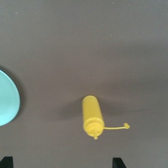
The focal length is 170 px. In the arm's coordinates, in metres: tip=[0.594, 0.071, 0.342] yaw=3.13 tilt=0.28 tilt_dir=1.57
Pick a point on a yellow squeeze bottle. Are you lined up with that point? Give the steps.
Yellow squeeze bottle: pixel (92, 117)
Going straight down, the gripper lands at: (70, 73)
Error right in the image ~ 0.053 m
Error up in the image ~ -0.071 m
Image right, in the arm's axes = (cos(yaw), sin(yaw)) = (cos(3.13), sin(3.13)) = (-1.000, 0.012)
Image up, in the arm's axes = (-sin(yaw), cos(yaw)) = (-0.012, -1.000)
Move = error right * image right + error up * image up = 0.053 * (-1.000, 0.012) + (-0.071) * (-0.012, -1.000) = (-0.052, 0.072) m
New position = tip + move = (0.594, 0.071) + (-0.052, 0.072) = (0.542, 0.143) m
Distance to move = sqrt((-0.052)**2 + 0.072**2) = 0.089 m
Lined up (within 0.02 m)? 0.089 >= 0.02, so no
